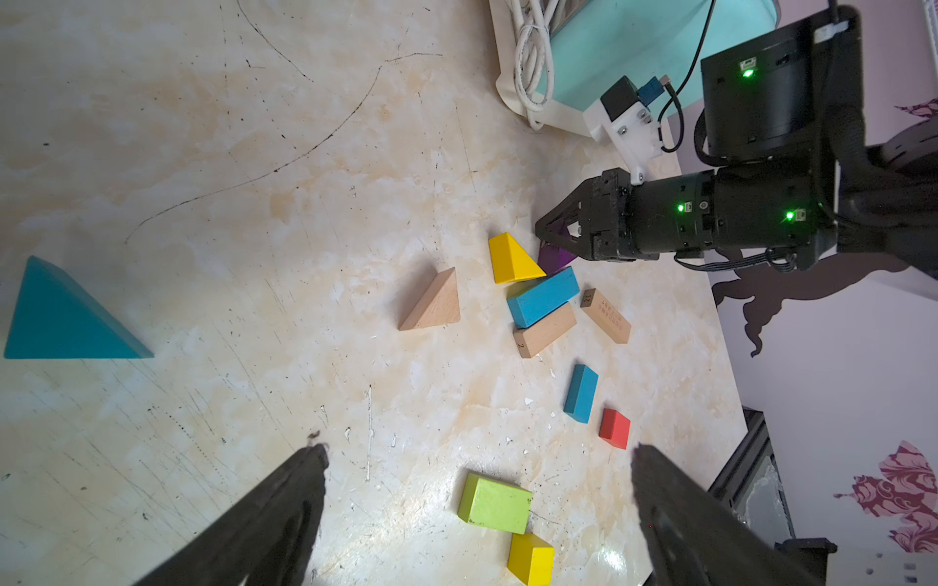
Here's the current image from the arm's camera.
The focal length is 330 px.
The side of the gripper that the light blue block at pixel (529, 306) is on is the right.
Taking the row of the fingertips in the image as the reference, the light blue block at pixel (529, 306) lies above it.
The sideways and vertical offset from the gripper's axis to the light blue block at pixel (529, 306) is 5.5 centimetres to the right and 7.3 centimetres down.
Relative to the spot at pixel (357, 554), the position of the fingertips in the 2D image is higher.
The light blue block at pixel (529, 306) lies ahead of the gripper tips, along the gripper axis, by 20.6 centimetres.
